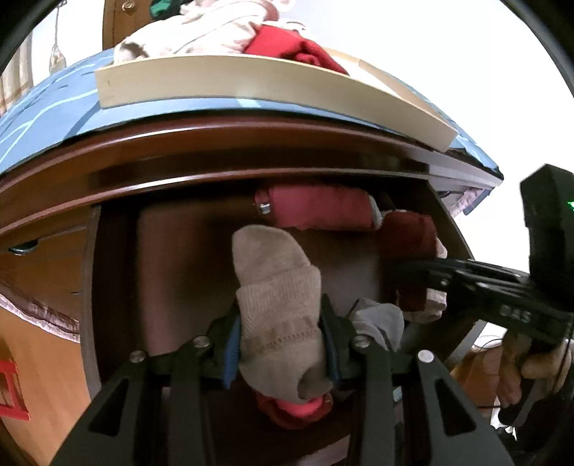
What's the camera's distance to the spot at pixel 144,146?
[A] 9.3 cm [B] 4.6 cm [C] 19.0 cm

[A]

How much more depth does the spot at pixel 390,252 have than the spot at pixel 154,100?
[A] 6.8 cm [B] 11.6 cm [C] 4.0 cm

[C]

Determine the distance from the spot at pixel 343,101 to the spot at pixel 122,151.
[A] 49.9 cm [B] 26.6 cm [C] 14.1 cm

[C]

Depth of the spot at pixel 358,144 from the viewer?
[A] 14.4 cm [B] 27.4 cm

[A]

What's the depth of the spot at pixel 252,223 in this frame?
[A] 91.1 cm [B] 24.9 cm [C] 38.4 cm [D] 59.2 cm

[B]

